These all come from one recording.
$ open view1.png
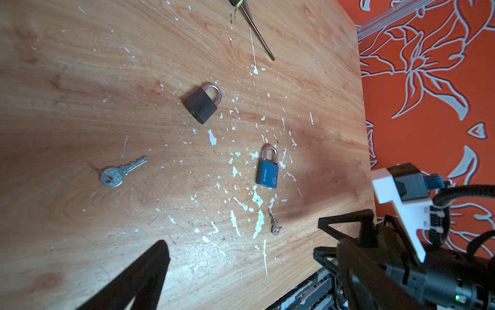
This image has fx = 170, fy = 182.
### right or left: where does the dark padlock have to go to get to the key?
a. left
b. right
a

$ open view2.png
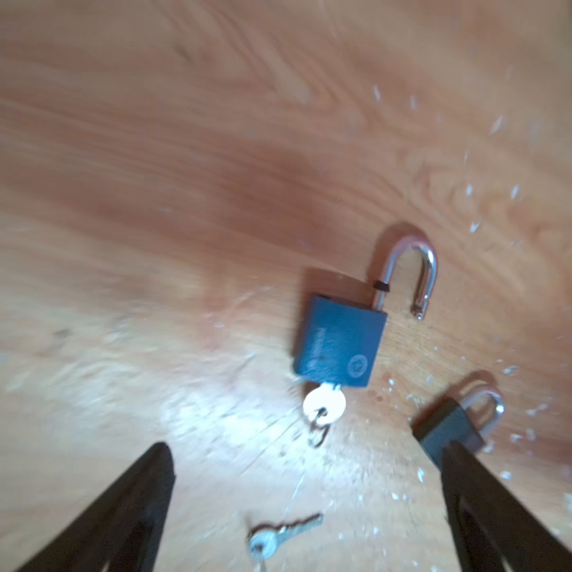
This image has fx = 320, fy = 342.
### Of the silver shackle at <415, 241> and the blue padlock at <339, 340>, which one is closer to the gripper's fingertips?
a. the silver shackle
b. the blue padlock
b

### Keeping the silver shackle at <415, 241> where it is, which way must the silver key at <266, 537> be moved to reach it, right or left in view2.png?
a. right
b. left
a

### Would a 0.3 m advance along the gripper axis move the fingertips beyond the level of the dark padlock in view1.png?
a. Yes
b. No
a

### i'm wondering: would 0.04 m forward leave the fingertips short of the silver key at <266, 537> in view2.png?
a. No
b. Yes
a

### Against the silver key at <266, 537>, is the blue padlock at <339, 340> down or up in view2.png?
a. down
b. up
b

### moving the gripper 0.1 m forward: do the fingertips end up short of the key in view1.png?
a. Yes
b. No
b

